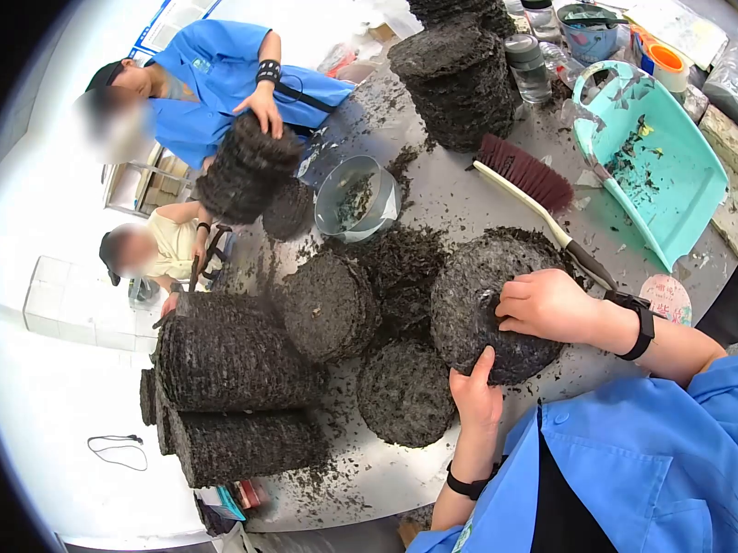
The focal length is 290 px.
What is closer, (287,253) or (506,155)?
(506,155)

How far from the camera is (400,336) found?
0.554 m

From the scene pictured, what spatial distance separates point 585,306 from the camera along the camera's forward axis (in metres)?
0.238

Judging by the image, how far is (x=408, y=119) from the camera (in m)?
0.697

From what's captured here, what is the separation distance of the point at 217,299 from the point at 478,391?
27.23 inches

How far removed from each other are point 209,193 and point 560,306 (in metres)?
0.777

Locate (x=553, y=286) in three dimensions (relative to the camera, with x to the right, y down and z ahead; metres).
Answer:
(0.196, 0.009, 0.259)

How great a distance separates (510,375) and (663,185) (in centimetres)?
44.1

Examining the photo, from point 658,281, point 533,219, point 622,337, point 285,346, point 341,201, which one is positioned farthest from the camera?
point 341,201

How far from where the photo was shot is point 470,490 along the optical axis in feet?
0.945

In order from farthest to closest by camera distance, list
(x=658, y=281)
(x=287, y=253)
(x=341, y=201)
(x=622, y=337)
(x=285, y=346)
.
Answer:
(x=287, y=253) → (x=341, y=201) → (x=285, y=346) → (x=658, y=281) → (x=622, y=337)

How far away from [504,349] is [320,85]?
1.000 m

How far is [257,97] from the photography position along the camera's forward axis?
2.006ft

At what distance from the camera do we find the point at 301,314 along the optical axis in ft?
1.878

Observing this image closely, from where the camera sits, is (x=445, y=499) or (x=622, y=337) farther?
(x=445, y=499)

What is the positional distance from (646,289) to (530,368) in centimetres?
24.8

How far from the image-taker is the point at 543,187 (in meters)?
0.398

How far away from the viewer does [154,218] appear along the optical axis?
1014mm

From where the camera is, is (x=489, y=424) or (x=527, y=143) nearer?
(x=489, y=424)

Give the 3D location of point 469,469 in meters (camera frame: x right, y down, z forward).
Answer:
(0.123, 0.254, 0.292)

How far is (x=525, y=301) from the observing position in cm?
26.6

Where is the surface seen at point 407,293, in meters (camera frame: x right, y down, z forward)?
(0.075, 0.034, 0.559)

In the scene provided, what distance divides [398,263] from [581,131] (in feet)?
1.343
